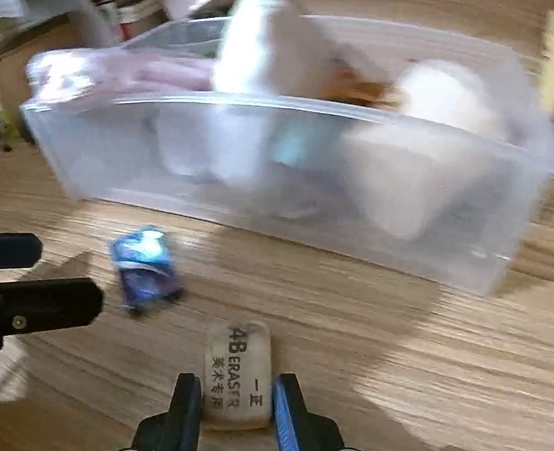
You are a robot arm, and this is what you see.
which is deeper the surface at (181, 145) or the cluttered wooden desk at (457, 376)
The surface at (181, 145)
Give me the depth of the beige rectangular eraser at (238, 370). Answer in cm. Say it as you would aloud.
Twelve centimetres
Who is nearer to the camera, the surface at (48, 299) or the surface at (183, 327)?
The surface at (48, 299)
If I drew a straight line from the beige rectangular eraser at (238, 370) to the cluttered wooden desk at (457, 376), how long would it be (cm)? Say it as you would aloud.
Eight centimetres
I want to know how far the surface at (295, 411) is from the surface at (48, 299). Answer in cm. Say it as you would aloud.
Nine centimetres
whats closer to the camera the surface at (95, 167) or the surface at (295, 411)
The surface at (295, 411)
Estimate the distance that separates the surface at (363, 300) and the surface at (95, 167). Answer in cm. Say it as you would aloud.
Sixteen centimetres
